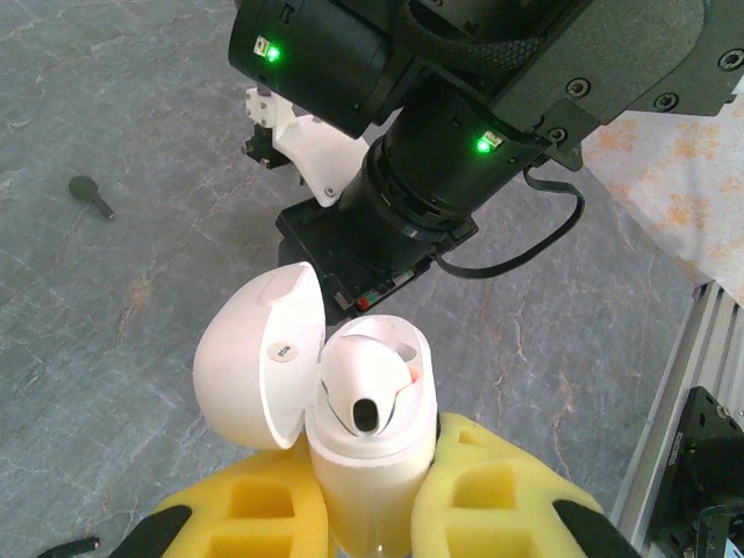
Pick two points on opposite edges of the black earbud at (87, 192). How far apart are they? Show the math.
True size ≈ 3.5 cm
Edges: (73, 178), (112, 217)
Size in pixels = √((112 - 73)² + (217 - 178)²) = 55 px
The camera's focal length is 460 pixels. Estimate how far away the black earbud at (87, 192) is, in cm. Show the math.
Distance from the camera = focal length · true size / size in pixels = 460 · 3.5 / 55 = 29.3 cm
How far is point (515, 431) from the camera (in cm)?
36.7
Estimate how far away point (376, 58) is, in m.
0.159
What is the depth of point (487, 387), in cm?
37.4
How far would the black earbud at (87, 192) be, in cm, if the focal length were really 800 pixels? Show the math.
Distance from the camera = focal length · true size / size in pixels = 800 · 3.5 / 55 = 50.9 cm
